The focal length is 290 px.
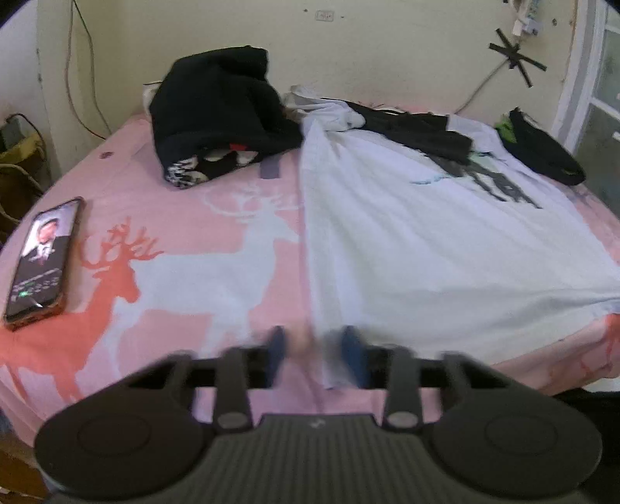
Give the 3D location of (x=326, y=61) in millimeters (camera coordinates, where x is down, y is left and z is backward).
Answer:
(-431, -23, -501)

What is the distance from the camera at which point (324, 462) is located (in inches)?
1.82

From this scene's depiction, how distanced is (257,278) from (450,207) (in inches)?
7.75

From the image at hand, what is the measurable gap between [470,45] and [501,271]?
2.031 feet

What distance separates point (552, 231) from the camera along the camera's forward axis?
26.7 cm

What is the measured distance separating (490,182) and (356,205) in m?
0.226

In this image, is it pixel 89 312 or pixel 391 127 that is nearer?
pixel 89 312

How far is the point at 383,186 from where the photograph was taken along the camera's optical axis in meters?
0.272

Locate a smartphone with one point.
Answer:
(42,260)

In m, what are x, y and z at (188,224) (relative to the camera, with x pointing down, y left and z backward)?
(-0.034, 0.105, -0.221)

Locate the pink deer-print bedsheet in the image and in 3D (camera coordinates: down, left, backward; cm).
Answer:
(186,248), at (-1.3, 9.6, -20.1)

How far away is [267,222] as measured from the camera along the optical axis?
226 mm

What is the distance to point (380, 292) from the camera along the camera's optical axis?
0.181 metres

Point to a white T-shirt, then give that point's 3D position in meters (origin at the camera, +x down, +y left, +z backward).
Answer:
(438, 248), at (-0.014, -0.097, -0.216)

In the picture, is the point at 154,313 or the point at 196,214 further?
the point at 196,214

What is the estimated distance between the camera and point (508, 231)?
9.77 inches

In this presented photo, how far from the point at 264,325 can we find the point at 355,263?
2.99 inches

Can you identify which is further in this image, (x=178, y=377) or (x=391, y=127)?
(x=391, y=127)

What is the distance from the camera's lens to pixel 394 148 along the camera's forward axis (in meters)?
0.363

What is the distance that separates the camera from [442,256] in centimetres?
21.0

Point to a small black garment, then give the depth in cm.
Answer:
[419, 130], 39.5 cm
